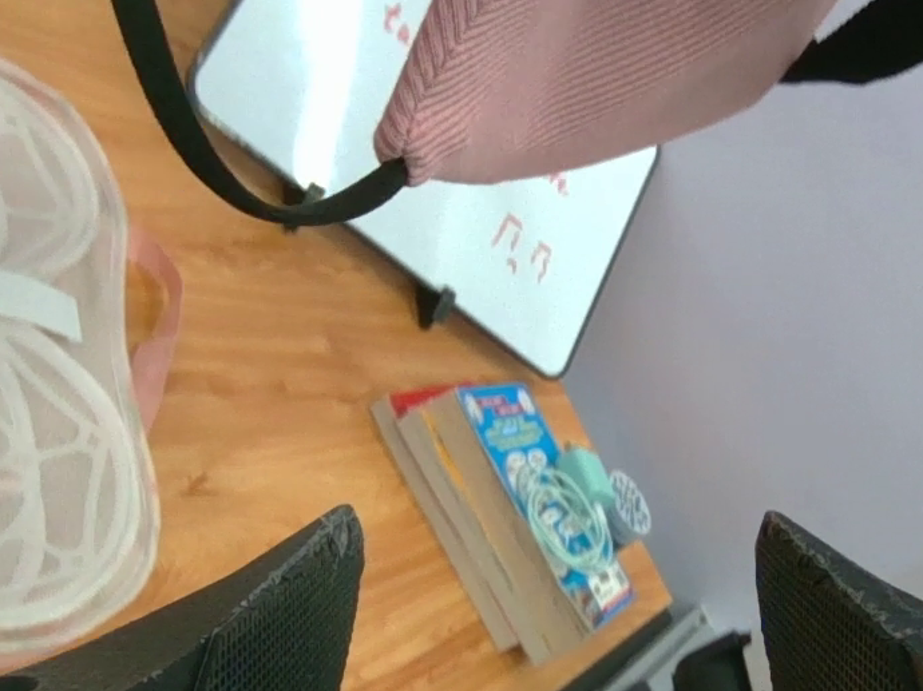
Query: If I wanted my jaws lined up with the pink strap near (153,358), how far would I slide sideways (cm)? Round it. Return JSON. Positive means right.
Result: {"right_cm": -23}
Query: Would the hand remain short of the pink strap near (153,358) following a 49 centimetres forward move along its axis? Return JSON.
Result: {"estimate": false}
